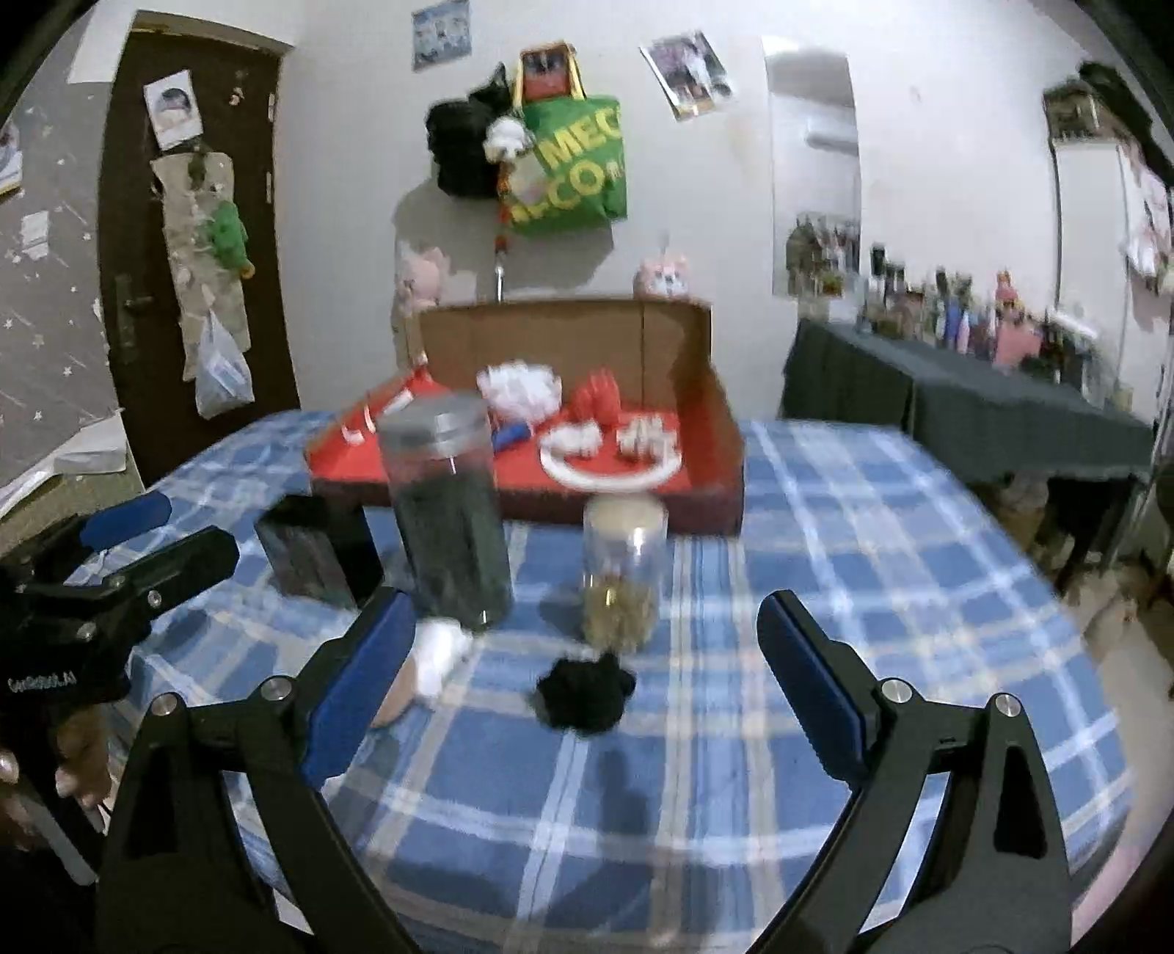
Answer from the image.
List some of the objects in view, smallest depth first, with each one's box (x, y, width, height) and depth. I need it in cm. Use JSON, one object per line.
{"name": "black pom-pom", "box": [537, 652, 99, 83], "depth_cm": 17.6}
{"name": "clear jar with lid", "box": [376, 393, 137, 239], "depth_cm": 19.4}
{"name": "clear jar with lid", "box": [583, 495, 85, 157], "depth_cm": 19.9}
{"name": "white crumpled object", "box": [412, 618, 61, 83], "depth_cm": 21.2}
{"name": "black box", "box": [255, 495, 129, 114], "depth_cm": 23.2}
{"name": "white crumpled object", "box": [616, 415, 61, 45], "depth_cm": 41.1}
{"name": "white ring", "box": [540, 448, 142, 44], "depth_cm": 42.0}
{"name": "white crumpled object", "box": [539, 420, 63, 38], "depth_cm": 43.3}
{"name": "red toy", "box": [569, 369, 52, 62], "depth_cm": 47.2}
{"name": "white crumpled object", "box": [476, 361, 86, 65], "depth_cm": 47.6}
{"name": "open red cardboard box", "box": [306, 299, 438, 236], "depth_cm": 51.6}
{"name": "black backpack", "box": [426, 64, 85, 135], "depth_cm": 90.0}
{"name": "white crumpled object", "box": [483, 115, 50, 49], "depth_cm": 90.9}
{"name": "green shopping bag", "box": [501, 57, 126, 177], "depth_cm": 92.2}
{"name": "white plastic bag", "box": [194, 312, 61, 107], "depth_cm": 103.6}

